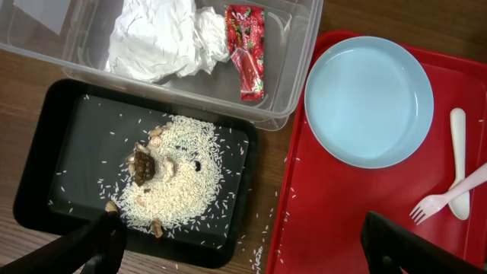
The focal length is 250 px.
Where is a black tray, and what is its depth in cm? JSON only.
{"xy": [74, 143], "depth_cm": 33.4}
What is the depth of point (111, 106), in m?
0.339
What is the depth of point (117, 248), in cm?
8.9
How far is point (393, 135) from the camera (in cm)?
35.5
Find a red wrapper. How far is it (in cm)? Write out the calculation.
Pixel: (244, 16)
Edge pixels: (230, 52), (263, 52)
Apparent size = 263 - 230 = 33 px
Real size ≈ 4.6 cm
Depth = focal length · real size / apparent size = 250 · 4.6 / 33 = 34.8 cm
